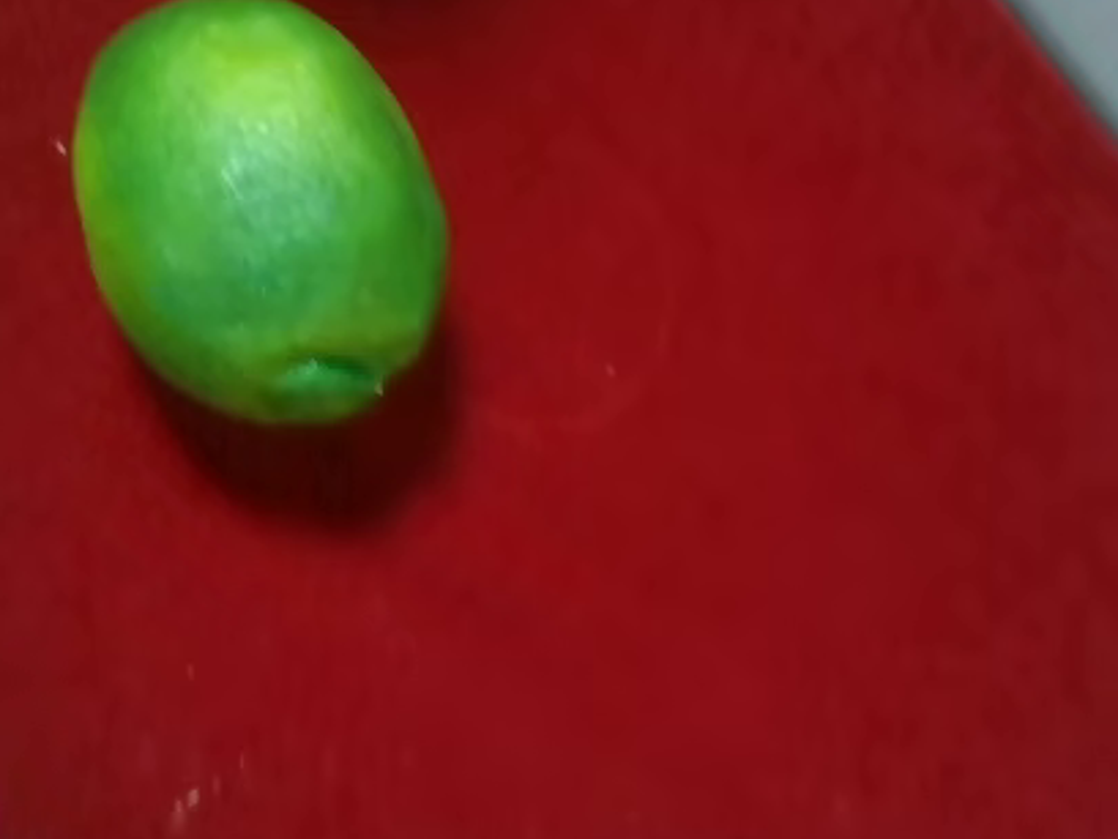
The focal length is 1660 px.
**Question:** How wide is the lime at (255,192), for grasping purposes?
**Answer:** approximately 0.061 m

**Question:** From this vantage point, how far off is the lime at (255,192)?
**Answer:** approximately 0.279 m

